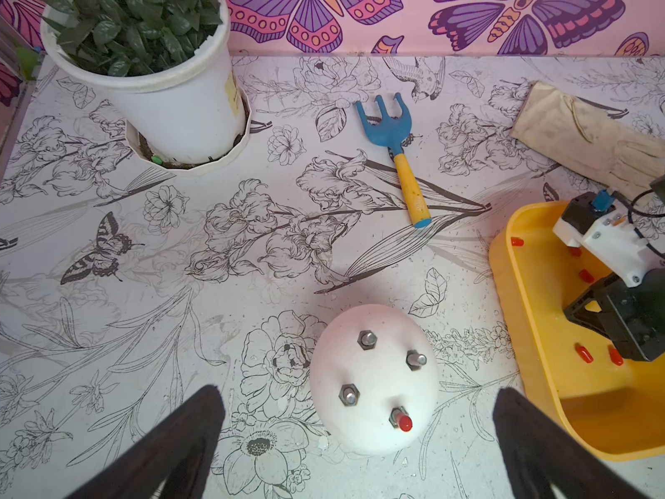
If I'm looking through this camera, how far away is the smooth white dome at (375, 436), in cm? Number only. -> 20.8
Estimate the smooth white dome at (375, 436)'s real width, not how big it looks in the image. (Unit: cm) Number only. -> 10.7
